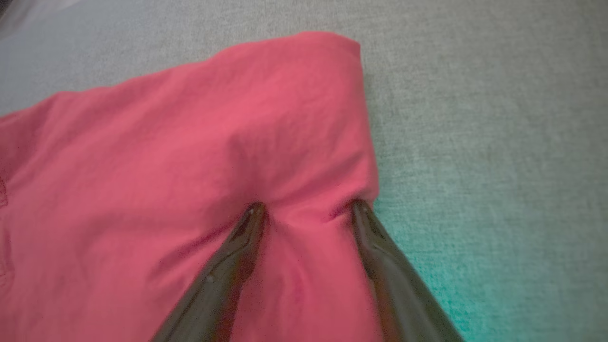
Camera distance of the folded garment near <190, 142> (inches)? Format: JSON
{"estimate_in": 3.8}
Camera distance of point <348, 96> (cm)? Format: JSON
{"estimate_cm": 9.6}
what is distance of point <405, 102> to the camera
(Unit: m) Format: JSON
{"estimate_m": 0.113}
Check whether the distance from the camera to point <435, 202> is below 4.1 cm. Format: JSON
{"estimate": false}
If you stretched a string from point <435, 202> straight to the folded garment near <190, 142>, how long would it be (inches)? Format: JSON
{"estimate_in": 4.2}
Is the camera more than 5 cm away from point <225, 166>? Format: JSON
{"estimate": true}
